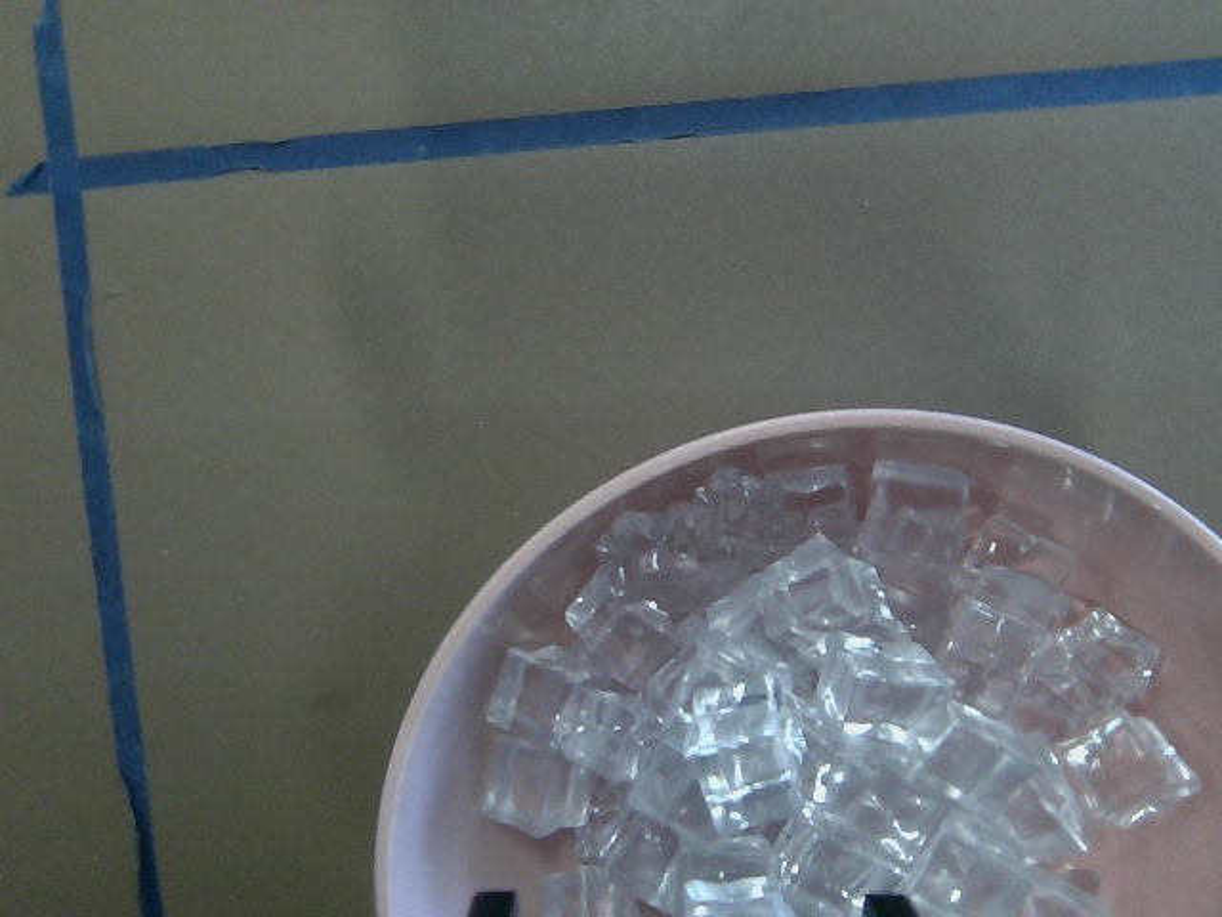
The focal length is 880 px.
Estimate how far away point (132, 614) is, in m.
0.290
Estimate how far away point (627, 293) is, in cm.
26.8
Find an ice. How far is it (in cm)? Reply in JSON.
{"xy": [537, 791], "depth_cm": 23.3}
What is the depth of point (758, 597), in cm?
22.2
